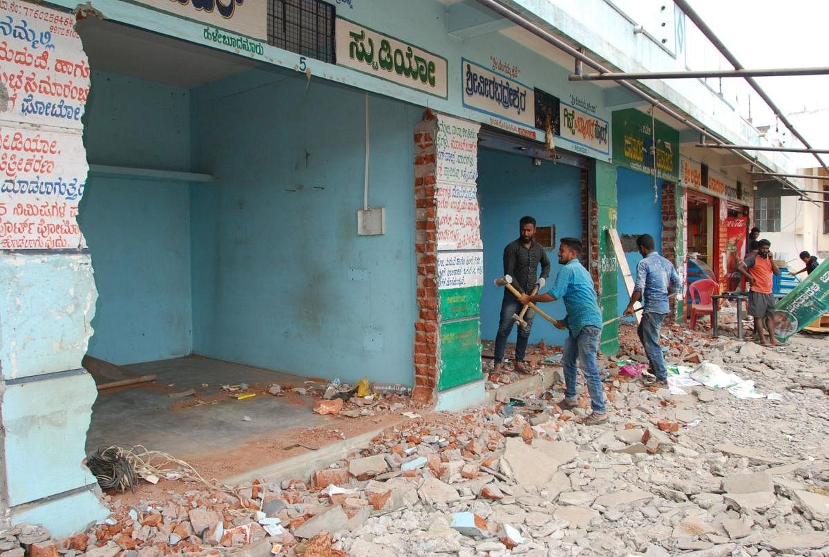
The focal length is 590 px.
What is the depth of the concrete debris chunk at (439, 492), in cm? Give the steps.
Edges: (418, 492), (458, 493)
True size ~ 26.7 cm
Size in pixels = sqrt((458 - 418)**2 + (493 - 492)**2) = 40 px
Distance = focal length * true size / size in pixels = 590 * 26.7 / 40 = 393.8 cm
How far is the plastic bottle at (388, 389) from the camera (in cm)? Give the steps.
Edges: (371, 387), (411, 390)
True size ~ 39.3 cm
Size in pixels = sqrt((411 - 371)**2 + (390 - 387)**2) = 40 px
Distance = focal length * true size / size in pixels = 590 * 39.3 / 40 = 579.7 cm
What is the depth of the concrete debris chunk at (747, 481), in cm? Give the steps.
Edges: (721, 484), (773, 481)
True size ~ 34.7 cm
Size in pixels = sqrt((773 - 721)**2 + (484 - 481)**2) = 52 px
Distance = focal length * true size / size in pixels = 590 * 34.7 / 52 = 393.7 cm
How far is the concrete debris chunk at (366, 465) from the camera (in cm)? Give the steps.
Edges: (347, 470), (387, 463)
True size ~ 28.9 cm
Size in pixels = sqrt((387 - 347)**2 + (470 - 463)**2) = 41 px
Distance = focal length * true size / size in pixels = 590 * 28.9 / 41 = 415.9 cm
